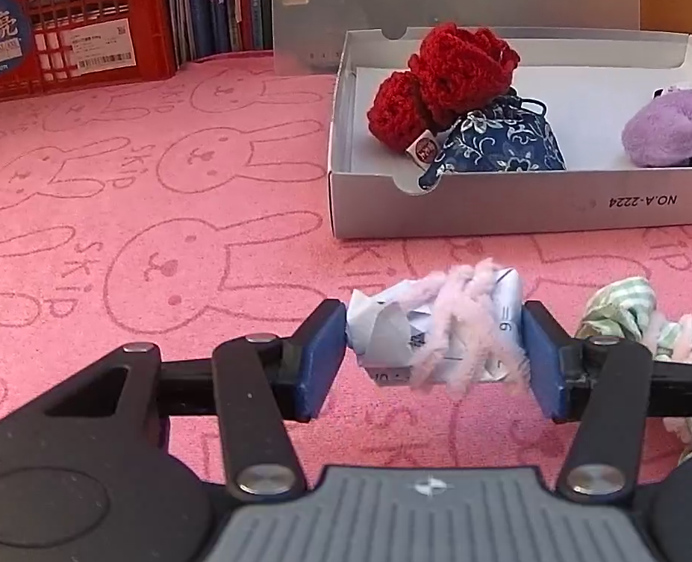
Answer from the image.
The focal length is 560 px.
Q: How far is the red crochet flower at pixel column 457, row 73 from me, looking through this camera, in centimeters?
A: Approx. 26.0cm.
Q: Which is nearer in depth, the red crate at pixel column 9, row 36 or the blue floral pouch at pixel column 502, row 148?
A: The blue floral pouch.
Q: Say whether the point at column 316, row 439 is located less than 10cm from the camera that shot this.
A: No.
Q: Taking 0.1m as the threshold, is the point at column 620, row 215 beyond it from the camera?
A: Yes.
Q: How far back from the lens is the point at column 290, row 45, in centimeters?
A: Approx. 41.6cm.
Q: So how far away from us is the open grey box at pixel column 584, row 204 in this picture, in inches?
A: Approx. 9.3in.
